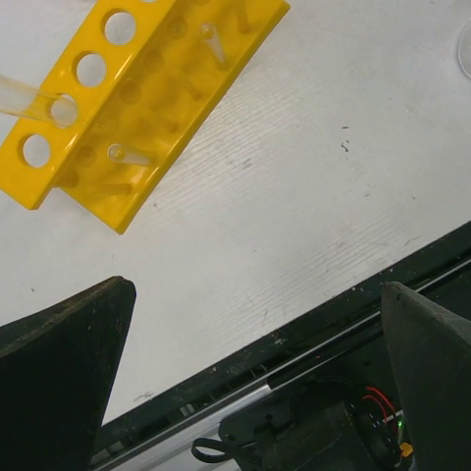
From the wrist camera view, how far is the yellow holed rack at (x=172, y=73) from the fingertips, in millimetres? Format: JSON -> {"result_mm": 251}
